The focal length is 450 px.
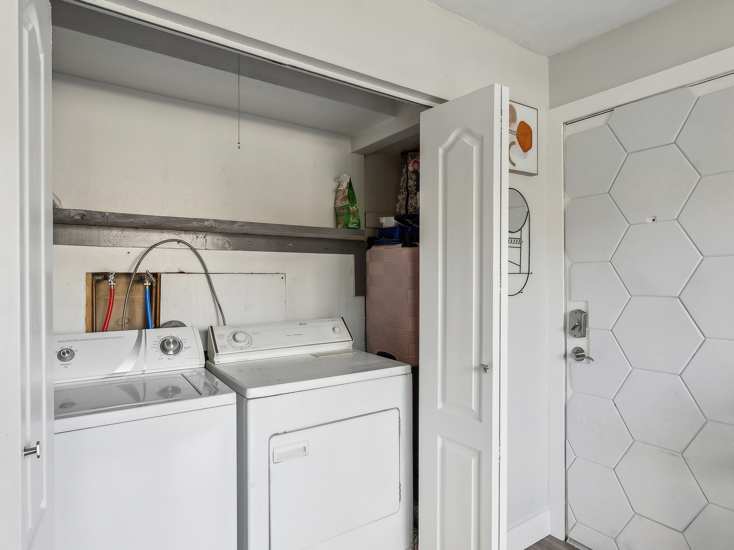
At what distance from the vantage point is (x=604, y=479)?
1.95 metres

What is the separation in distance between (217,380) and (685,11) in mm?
2281

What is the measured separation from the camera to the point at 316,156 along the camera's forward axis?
101 inches

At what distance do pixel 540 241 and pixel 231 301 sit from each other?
60.9 inches

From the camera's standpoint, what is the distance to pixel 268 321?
2.35m

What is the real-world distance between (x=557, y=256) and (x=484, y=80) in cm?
89

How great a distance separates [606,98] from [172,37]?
1.73 meters

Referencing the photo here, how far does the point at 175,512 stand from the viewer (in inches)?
55.2

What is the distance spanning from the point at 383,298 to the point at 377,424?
700 mm

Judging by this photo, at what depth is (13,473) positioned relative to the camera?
74 centimetres

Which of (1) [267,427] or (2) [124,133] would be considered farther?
(2) [124,133]

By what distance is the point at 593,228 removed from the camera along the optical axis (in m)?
1.99

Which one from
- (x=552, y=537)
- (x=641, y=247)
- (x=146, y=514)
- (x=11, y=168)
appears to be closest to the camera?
(x=11, y=168)

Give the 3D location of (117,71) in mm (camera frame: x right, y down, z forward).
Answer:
(-1010, -826, 1862)

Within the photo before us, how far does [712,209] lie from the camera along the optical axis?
1.60 metres

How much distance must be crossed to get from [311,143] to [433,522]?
197 cm

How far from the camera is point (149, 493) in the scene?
4.48ft

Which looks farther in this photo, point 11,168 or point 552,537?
point 552,537

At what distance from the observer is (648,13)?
1.78 m

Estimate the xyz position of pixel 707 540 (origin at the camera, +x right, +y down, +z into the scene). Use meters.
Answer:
(1.27, 0.99, 1.61)

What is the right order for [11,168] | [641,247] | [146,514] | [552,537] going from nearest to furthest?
[11,168] → [146,514] → [641,247] → [552,537]

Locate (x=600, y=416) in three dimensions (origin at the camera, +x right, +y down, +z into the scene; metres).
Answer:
(1.06, 0.64, 1.97)

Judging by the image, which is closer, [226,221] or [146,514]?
[146,514]
